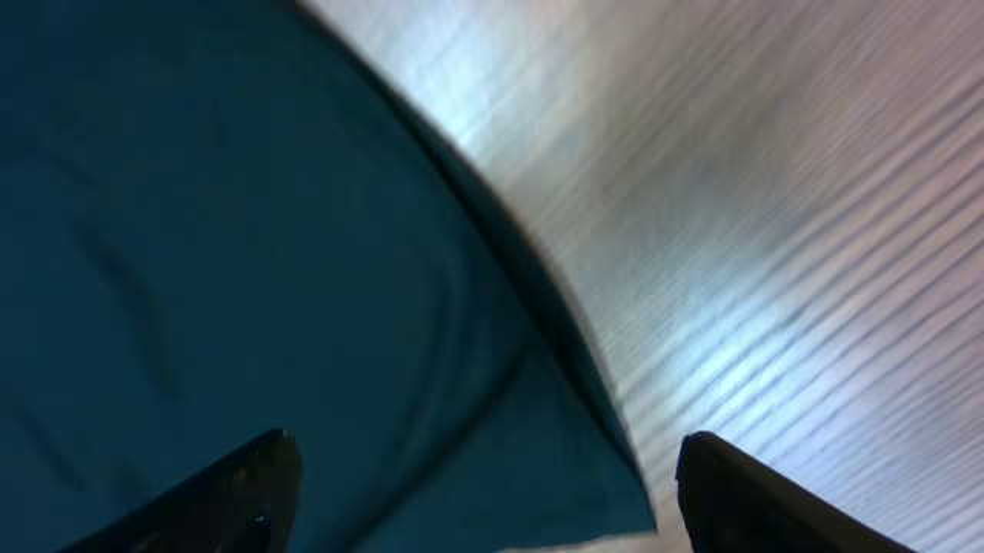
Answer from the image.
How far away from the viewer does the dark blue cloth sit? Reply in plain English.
22.9 cm, roughly.
